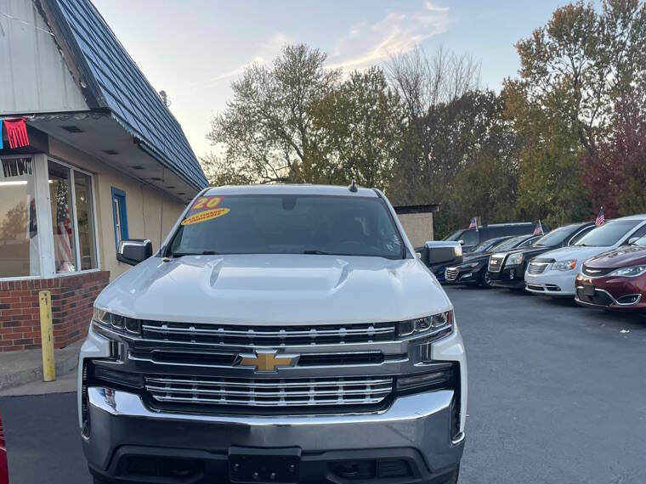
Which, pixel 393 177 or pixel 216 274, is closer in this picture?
pixel 216 274

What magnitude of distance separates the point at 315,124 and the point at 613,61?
16.5 meters

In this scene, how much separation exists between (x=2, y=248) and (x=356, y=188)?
560 centimetres

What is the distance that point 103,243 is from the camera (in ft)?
35.5

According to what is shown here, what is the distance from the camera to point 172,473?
276 cm

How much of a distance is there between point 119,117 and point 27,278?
97.7 inches

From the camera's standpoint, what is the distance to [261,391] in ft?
9.10

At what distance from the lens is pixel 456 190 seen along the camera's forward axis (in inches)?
1333

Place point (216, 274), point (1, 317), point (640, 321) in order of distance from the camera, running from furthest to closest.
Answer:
point (640, 321)
point (1, 317)
point (216, 274)

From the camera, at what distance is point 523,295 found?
48.7 feet

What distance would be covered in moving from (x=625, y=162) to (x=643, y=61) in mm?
14001

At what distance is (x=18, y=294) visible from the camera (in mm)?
8019

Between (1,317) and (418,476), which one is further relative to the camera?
(1,317)

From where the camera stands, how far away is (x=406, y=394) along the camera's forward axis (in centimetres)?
285

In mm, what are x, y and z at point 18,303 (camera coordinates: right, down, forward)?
(-3903, 790, 8029)

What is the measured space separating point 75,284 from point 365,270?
635 cm

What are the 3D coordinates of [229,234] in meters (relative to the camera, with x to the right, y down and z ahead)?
(-0.64, -0.05, 4.31)

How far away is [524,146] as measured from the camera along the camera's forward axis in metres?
35.9

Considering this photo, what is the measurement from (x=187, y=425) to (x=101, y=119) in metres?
5.78

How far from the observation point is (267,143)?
125 ft

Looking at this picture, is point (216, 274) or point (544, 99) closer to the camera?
point (216, 274)

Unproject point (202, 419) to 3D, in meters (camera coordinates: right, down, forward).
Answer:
(-0.52, 0.77, 2.70)

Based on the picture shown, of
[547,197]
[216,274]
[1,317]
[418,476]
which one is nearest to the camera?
[418,476]
